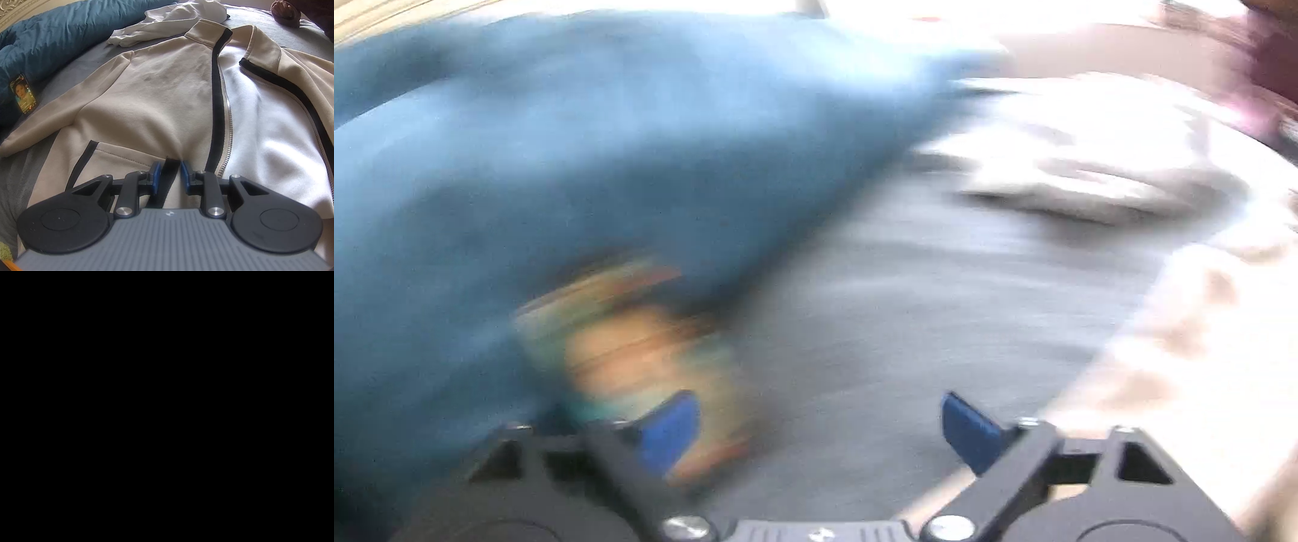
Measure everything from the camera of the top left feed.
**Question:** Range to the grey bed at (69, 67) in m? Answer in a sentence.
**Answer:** I'd estimate 0.476 meters.

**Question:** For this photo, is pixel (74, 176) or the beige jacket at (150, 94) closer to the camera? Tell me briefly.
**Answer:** Should be pixel (74, 176).

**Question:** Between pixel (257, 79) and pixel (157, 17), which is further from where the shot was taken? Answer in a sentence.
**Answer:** I think pixel (157, 17).

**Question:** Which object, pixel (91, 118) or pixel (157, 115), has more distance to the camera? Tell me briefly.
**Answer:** Farther: pixel (91, 118)

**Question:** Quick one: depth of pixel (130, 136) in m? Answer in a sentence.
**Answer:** Pixel (130, 136) sits about 0.164 meters away.

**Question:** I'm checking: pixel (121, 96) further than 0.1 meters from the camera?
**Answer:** yes

